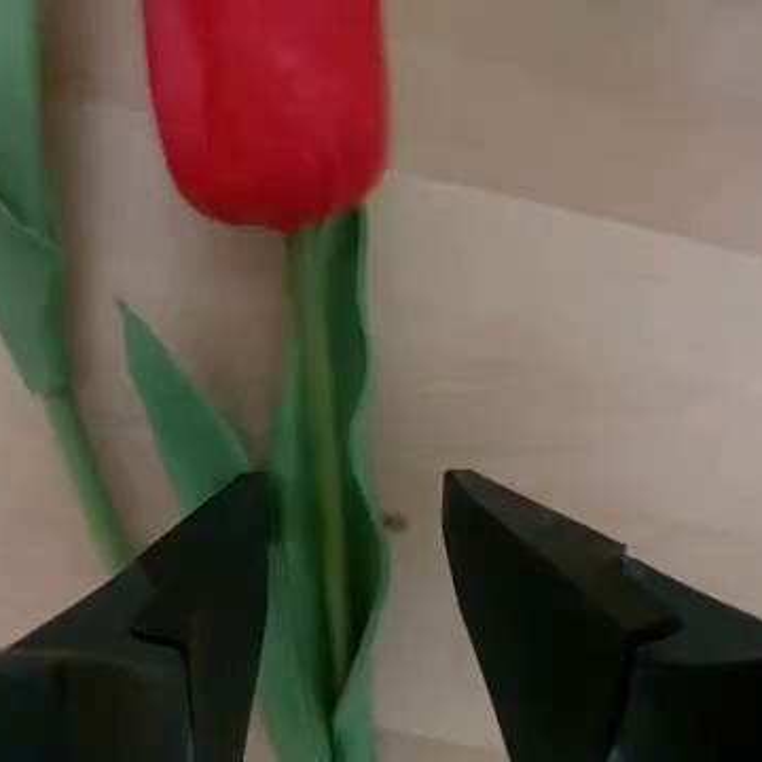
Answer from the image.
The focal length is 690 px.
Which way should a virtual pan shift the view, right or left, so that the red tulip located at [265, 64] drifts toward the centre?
Left.
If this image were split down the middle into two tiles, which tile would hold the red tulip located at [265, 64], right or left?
Left.
